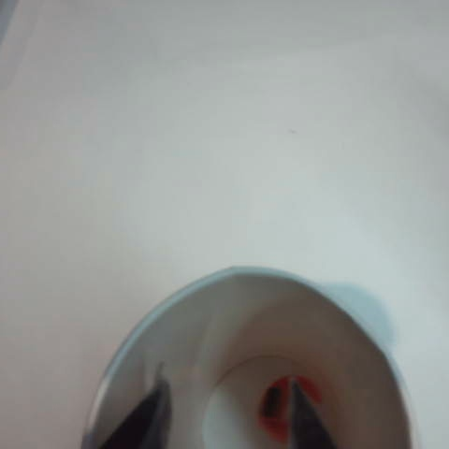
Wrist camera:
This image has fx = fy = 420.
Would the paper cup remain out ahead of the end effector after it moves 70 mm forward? no
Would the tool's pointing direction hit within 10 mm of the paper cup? no
